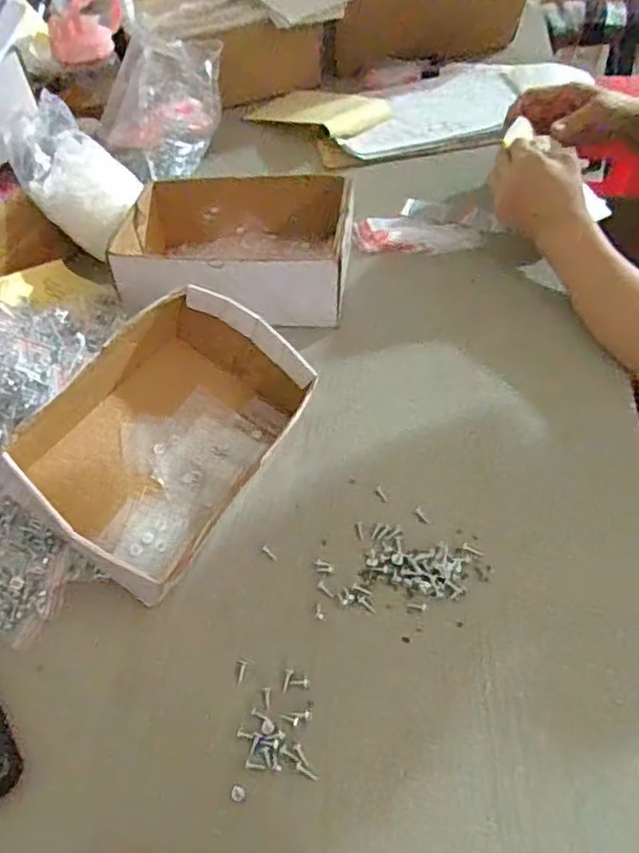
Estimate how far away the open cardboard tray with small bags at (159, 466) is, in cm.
53.5
